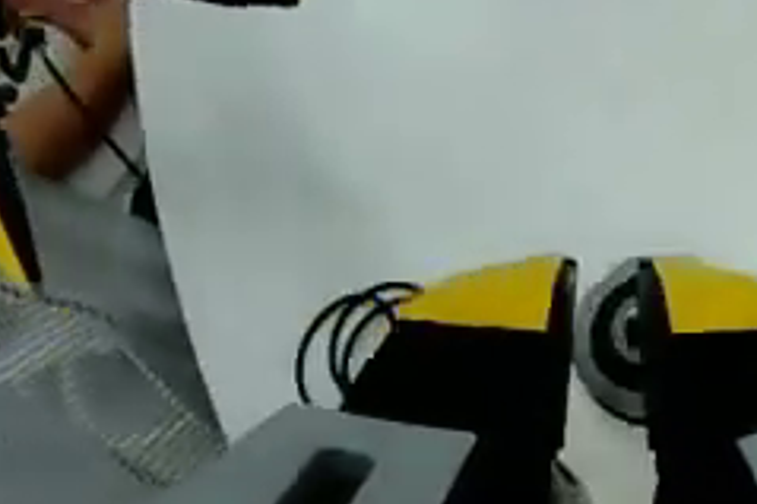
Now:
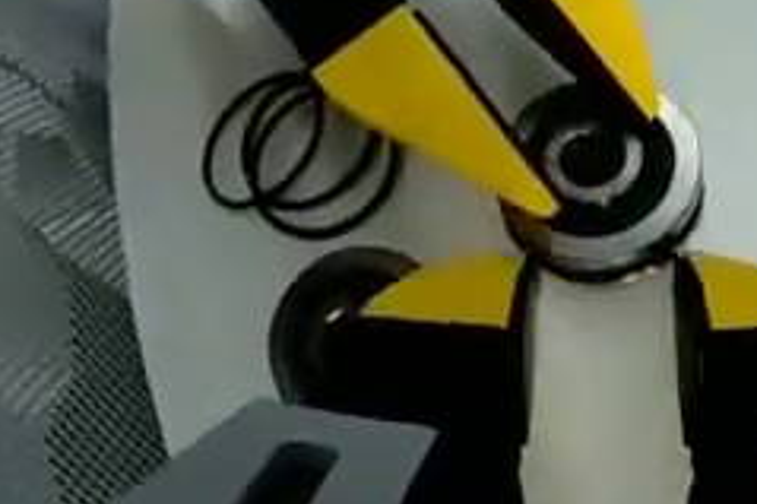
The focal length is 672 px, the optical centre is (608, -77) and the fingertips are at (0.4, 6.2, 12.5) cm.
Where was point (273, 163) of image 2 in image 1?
[357, 358]
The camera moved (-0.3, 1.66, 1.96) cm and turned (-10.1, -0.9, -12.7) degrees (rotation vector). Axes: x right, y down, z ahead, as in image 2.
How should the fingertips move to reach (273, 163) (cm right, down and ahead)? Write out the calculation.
Match in image 1: (357, 358)
Lens distortion: too large to triangulate
Depth ≈ 15.5 cm
Right of the camera ≈ -8.9 cm
Down from the camera ≈ 6.4 cm
Offset = (right, down, depth) - fingertips = (-8.9, 6.4, 15.5) - (0.4, 6.2, 12.5) = (-9.3, 0.2, 3.0) cm
If I closed now, would that point be between the fingertips? no
